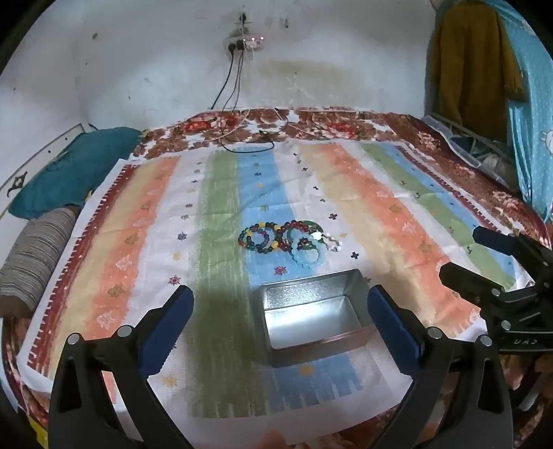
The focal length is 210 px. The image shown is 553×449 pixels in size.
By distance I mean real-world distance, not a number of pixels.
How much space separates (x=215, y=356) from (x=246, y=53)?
1135mm

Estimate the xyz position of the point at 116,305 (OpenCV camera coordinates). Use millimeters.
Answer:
(-282, 140, 279)

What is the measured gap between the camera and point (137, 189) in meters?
0.575

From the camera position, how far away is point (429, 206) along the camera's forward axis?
1.694ft

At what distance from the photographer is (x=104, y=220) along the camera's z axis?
0.462 metres

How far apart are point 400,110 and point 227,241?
4.344 feet

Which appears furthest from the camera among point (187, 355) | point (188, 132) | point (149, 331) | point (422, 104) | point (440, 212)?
point (422, 104)

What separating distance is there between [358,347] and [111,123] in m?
1.397

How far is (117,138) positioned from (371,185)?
1.042 metres

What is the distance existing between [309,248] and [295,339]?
181 mm

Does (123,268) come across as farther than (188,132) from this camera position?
No

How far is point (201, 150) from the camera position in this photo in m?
0.767

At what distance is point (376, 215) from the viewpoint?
1.562 ft

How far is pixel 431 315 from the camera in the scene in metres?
0.268

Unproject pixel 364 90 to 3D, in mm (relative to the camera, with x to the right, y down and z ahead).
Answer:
(492, -763, 969)

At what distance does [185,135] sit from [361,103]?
3.147ft

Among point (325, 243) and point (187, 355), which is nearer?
point (187, 355)

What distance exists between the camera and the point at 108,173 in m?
0.628

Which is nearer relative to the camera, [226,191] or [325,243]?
[325,243]

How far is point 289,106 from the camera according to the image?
999 millimetres

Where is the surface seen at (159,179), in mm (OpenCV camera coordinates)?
(-384, -150, 616)

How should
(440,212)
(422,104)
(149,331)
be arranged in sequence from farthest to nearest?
(422,104), (440,212), (149,331)

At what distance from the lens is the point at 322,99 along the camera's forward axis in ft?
3.263
